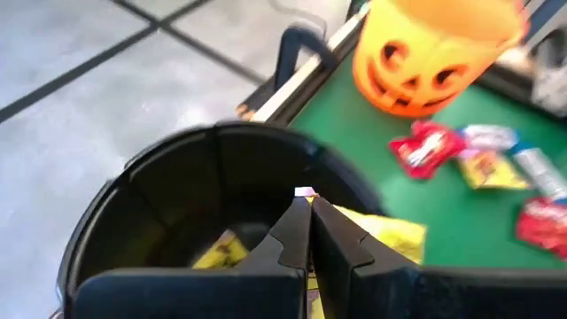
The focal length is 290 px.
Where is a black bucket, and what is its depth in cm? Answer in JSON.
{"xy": [209, 182], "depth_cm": 22.7}
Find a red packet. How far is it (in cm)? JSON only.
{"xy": [423, 150], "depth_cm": 35.0}
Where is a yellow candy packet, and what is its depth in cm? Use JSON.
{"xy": [489, 171], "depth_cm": 35.0}
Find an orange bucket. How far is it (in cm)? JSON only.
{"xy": [431, 42], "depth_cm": 29.2}
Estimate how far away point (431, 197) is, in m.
0.342
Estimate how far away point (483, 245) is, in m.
0.318
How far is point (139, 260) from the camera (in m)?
0.199
